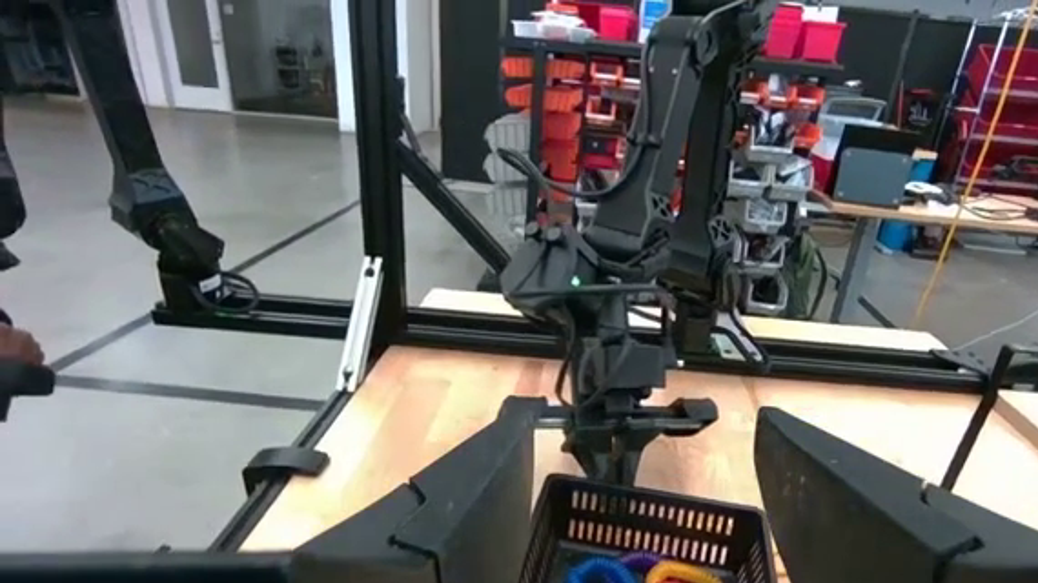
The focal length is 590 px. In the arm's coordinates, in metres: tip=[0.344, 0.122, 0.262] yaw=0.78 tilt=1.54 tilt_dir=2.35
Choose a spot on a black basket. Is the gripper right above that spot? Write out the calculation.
Black basket: at (596, 520)
Spot straight below the gripper: below the picture
Error right in the picture ≈ 0.009 m
Error up in the picture ≈ 0.255 m
Picture right, in the arm's axes = (cos(yaw), sin(yaw)) = (cos(0.78), sin(0.78)) = (0.711, 0.703)
Picture up, in the arm's axes = (-sin(yaw), cos(yaw)) = (-0.703, 0.711)
Move = error right × picture right + error up × picture up = 0.009 × (0.711, 0.703) + 0.255 × (-0.703, 0.711) = (-0.173, 0.188) m
Target = tip + move = (0.344, 0.122) + (-0.173, 0.188) = (0.171, 0.310) m
Distance to move = √((-0.173)² + 0.188²) = 0.255 m
Lined up (within 0.02 m)? 0.255 ≥ 0.02, so no
